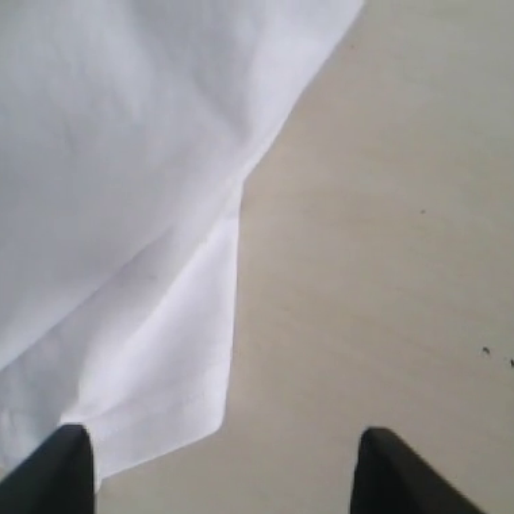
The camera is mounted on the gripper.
Operator: To get my fingers lined up with the creased white cloth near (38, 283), which way and how far do I move sideways in mm?
Robot: Left by 62 mm.
Operator: How much more must the gripper move forward for its fingers to be level with the creased white cloth in mm?
Robot: About 112 mm.
